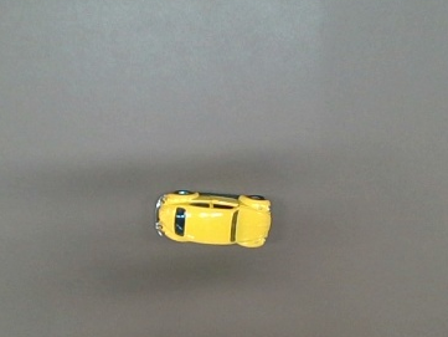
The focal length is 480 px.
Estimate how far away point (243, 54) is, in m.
0.429
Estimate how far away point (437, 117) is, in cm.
45.0
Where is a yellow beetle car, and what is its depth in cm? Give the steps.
Location: (189, 216)
Edges: (155, 214), (269, 222)
Size in the image = sqrt((269 - 155)^2 + (222 - 214)^2) = 114 px
Actual size: about 10.6 cm
Distance from the camera = focal length * actual size / size in the image = 480 * 10.6 / 114 = 44.6 cm
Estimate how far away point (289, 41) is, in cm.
42.7
